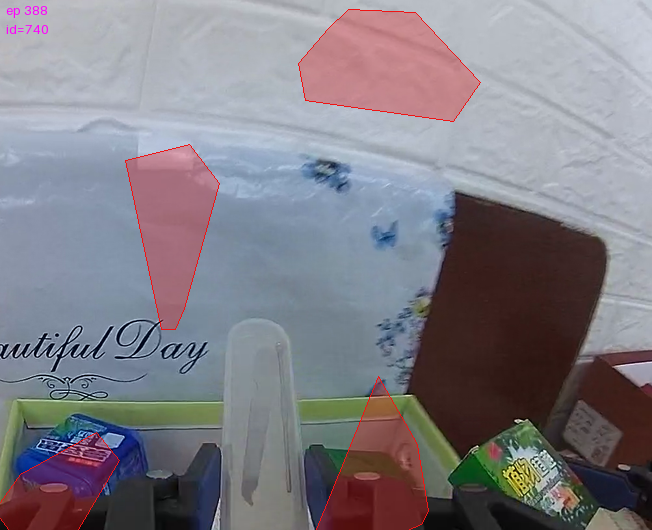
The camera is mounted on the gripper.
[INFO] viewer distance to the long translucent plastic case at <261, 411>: 14.8 centimetres
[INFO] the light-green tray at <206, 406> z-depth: 28.6 centimetres
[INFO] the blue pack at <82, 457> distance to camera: 20.5 centimetres
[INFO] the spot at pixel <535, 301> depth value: 37.8 centimetres
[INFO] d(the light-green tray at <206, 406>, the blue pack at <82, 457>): 9.4 centimetres
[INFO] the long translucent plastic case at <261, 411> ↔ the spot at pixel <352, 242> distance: 16.2 centimetres
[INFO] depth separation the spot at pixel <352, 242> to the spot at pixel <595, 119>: 7.7 centimetres
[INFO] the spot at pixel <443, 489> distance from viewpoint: 28.9 centimetres
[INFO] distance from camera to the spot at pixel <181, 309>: 26.6 centimetres
